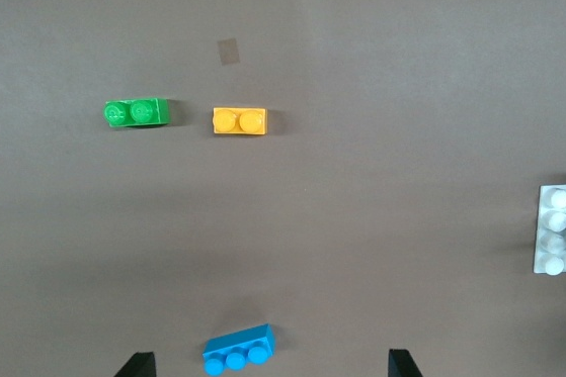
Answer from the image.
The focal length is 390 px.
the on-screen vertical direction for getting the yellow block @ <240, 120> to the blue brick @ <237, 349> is down
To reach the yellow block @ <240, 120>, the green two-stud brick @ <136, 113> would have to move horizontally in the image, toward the right.
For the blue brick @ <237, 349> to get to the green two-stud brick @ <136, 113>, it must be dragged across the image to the left.
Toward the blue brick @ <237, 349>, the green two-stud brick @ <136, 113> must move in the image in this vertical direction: down.
